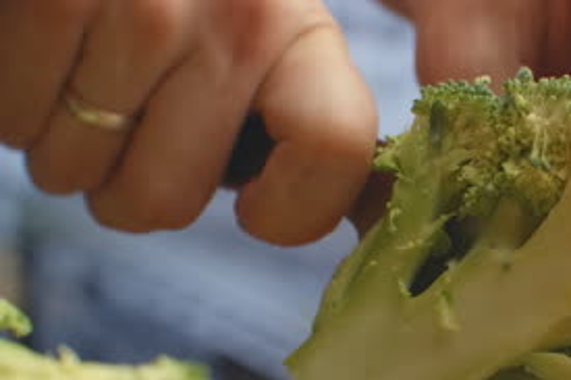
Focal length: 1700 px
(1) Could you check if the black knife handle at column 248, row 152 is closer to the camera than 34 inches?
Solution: Yes.
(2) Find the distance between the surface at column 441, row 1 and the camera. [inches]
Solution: It's about 19.8 inches away.
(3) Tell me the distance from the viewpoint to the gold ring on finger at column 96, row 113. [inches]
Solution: Around 17.0 inches.
